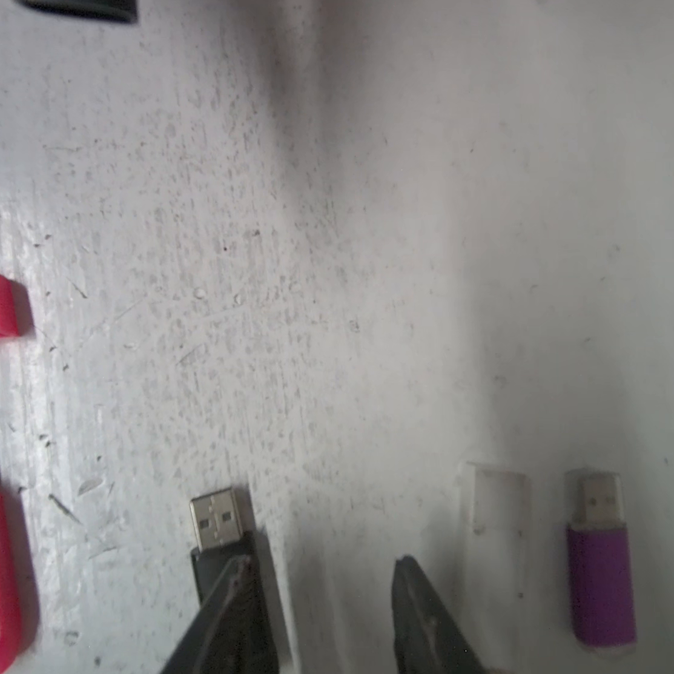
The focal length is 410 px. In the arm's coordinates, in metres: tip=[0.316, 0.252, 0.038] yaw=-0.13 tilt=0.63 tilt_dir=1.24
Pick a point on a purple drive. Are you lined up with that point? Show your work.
Purple drive: pixel (601, 552)
Spot straight below the gripper: (312, 545)
Gap right in the picture ≈ 0.087 m
Gap up in the picture ≈ -0.003 m
Picture right, in the arm's axes = (cos(yaw), sin(yaw)) = (cos(-0.13), sin(-0.13)) = (0.992, -0.130)
Picture up, in the arm's axes = (-sin(yaw), cos(yaw)) = (0.130, 0.992)
Move = gap right * picture right + gap up * picture up = 0.087 * (0.992, -0.130) + (-0.003) * (0.130, 0.992) = (0.086, -0.014) m
New position = tip + move = (0.316, 0.252) + (0.086, -0.014) = (0.402, 0.238) m
Length of the move = sqrt(0.086^2 + (-0.014)^2) = 0.087 m
Lined up (within 0.02 m)? 0.087 >= 0.02, so no
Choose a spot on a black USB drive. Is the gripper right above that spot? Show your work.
Black USB drive: pixel (223, 535)
Spot straight below the gripper: (312, 545)
Gap right in the picture ≈ -0.026 m
Gap up in the picture ≈ 0.004 m
Picture right, in the arm's axes = (cos(yaw), sin(yaw)) = (cos(-0.13), sin(-0.13)) = (0.992, -0.130)
Picture up, in the arm's axes = (-sin(yaw), cos(yaw)) = (0.130, 0.992)
Move = gap right * picture right + gap up * picture up = -0.026 * (0.992, -0.130) + 0.004 * (0.130, 0.992) = (-0.025, 0.007) m
New position = tip + move = (0.316, 0.252) + (-0.025, 0.007) = (0.291, 0.259) m
Length of the move = sqrt((-0.025)^2 + 0.007^2) = 0.026 m
Lined up (within 0.02 m)? 0.026 >= 0.02, so no
